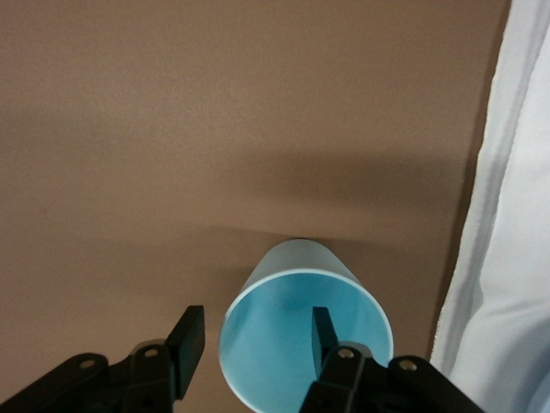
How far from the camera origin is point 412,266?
21.8cm

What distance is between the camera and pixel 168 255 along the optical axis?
21.9cm

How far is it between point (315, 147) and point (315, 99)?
0.094 ft

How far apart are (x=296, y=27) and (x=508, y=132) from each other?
0.143 meters

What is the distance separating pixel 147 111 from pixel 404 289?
20.0 cm

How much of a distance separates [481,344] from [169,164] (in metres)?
0.239

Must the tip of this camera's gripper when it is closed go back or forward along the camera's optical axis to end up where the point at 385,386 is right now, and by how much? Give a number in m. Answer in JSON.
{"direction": "back", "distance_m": 0.058}

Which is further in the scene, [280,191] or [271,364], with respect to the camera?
[280,191]

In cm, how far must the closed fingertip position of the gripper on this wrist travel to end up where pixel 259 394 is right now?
2.6

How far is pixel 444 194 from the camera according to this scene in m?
0.209

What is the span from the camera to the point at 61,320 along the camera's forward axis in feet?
0.751

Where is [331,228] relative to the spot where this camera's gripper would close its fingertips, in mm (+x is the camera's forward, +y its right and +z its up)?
(50, 45, 51)

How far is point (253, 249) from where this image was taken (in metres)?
0.218

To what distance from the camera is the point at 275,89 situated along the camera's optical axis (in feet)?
0.657

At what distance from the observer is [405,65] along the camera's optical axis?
0.197 metres

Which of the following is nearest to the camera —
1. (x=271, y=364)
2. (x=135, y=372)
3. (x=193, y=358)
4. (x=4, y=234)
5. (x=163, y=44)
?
(x=135, y=372)

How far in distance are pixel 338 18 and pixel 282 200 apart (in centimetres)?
11.2

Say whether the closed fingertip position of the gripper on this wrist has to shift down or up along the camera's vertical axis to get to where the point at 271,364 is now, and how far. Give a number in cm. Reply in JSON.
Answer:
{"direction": "down", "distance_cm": 1.9}

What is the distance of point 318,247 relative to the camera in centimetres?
19.7

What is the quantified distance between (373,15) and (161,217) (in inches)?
6.97

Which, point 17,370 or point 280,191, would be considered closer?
point 280,191

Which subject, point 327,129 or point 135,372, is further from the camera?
point 327,129

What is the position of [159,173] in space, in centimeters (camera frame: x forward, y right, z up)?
(21.0, -7.5, 2.3)

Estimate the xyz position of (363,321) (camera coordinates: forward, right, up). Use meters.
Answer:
(0.171, 0.044, -0.057)

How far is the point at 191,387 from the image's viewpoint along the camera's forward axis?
9.31 inches

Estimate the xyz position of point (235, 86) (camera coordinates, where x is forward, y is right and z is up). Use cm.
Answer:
(20.0, -2.5, 7.4)

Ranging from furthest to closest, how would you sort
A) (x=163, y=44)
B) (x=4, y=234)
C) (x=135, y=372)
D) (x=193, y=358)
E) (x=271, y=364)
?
(x=4, y=234) > (x=163, y=44) > (x=271, y=364) > (x=193, y=358) > (x=135, y=372)
